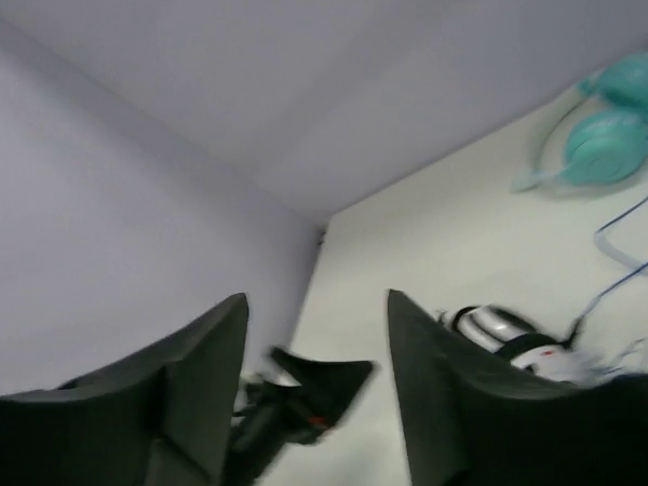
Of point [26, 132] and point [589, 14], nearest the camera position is point [589, 14].
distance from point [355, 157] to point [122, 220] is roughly 49.2 cm
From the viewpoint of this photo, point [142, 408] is 6.9 cm away.
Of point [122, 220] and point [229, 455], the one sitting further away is point [122, 220].
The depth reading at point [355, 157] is 90.0 cm.
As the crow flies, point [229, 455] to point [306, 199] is 74.1 cm.
